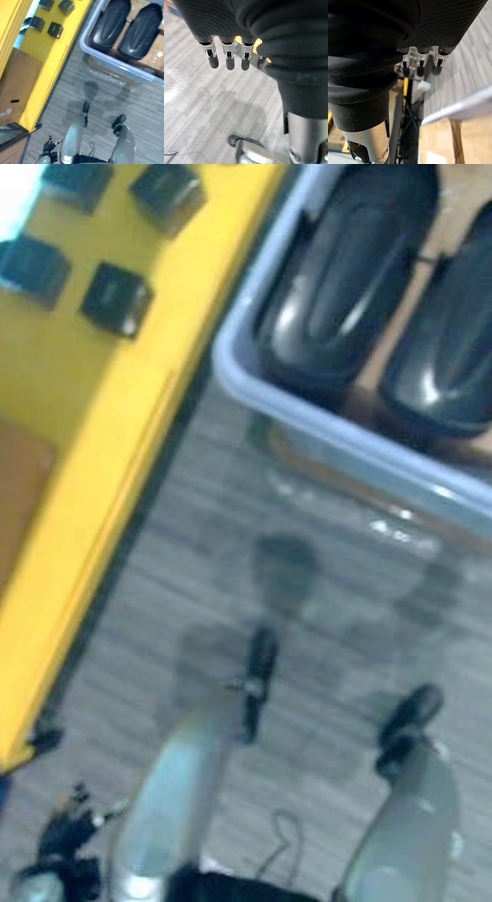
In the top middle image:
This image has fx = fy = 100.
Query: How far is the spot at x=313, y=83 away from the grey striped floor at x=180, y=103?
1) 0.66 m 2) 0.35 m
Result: 1
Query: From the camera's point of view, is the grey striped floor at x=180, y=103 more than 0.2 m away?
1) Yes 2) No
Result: 1
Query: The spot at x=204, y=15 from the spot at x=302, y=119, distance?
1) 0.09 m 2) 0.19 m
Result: 1
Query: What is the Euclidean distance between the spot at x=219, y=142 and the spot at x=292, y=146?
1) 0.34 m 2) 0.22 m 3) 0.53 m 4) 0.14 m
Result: 3
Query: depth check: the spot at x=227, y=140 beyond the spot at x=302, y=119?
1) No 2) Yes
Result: 2
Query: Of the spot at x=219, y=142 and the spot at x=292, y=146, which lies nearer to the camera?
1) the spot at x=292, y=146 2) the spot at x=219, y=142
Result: 1
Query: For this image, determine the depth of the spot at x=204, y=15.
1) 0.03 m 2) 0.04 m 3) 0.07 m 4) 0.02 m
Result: 3
